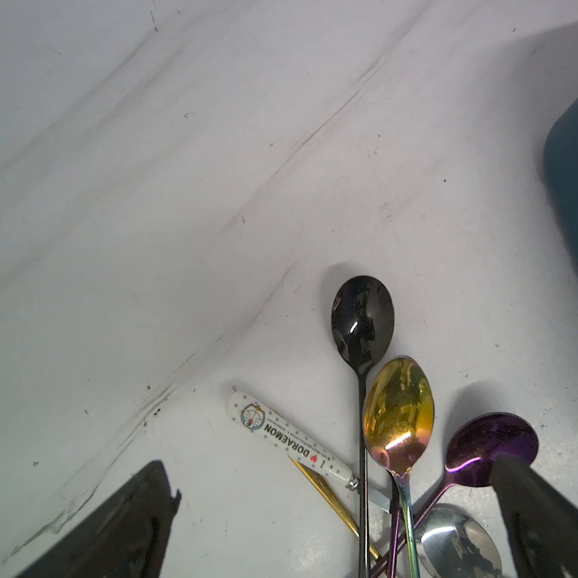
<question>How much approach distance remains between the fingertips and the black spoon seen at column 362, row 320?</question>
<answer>94 mm forward.</answer>
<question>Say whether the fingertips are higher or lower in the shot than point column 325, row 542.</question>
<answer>Higher.</answer>
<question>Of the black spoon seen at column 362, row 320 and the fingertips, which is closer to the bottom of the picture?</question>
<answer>The fingertips.</answer>
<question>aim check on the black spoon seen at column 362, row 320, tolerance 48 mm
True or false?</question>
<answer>true</answer>
